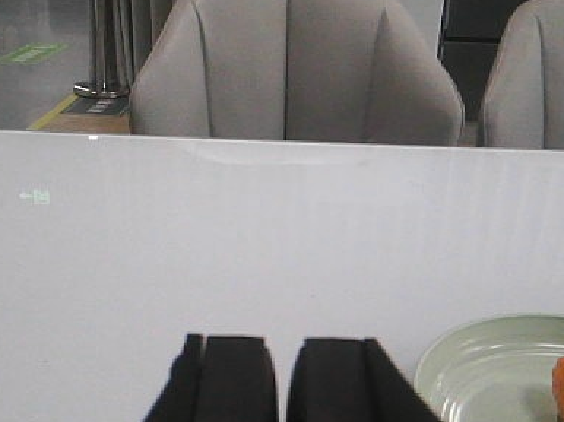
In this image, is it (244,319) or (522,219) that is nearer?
(244,319)

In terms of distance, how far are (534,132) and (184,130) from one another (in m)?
0.543

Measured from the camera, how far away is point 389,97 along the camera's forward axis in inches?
42.98

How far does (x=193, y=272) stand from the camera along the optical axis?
1.824ft

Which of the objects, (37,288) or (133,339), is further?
(37,288)

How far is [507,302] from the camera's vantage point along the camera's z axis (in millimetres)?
528

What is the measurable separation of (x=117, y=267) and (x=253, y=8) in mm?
672

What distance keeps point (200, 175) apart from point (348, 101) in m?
0.442

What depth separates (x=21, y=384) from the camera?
420 mm

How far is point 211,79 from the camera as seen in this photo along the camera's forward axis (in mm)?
1099

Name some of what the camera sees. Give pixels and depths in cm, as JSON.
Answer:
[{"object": "plate", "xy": [487, 392], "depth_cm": 40.9}]

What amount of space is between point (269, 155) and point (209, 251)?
0.845 ft

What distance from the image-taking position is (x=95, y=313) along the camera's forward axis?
495 millimetres

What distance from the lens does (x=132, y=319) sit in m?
0.490

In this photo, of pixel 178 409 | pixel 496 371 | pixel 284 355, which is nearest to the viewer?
pixel 178 409

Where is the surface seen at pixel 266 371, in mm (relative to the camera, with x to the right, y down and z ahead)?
(-2, 23, 101)

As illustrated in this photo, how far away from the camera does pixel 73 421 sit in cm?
39.2

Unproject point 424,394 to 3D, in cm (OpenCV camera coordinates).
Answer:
(7.6, 9.8, 38.2)
